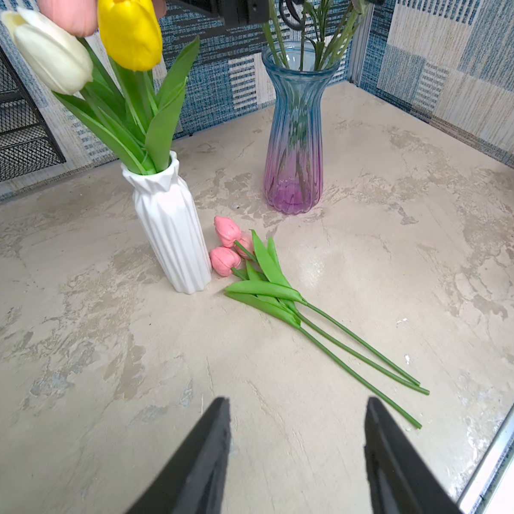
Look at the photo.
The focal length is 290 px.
Which of the bloom at <57, 58> or the pink tulip at <225, 259> would come nearer the other if slid rightward in the camera's view? -> the bloom
Would the stem at <303, 330> need a longer hook than the yellow tulip at <129, 24> to pull it in to the camera? -> yes
Taking the top-left corner as the origin, which would have the minimum y pixel coordinate, the white vase at <163, 198> or the yellow tulip at <129, 24>? -> the yellow tulip
Viewed from the camera, which direction does the bloom at <57, 58> move if it trades places with the pink tulip at <225, 259>: left or right? -> right
Taking x as the pixel column, increasing rightward, which object would argmin over x return: the white vase at <163, 198> or the stem at <303, 330>? -> the white vase
If someone said the stem at <303, 330> is to the right of the yellow tulip at <129, 24> in this photo, would they be wrong? -> no
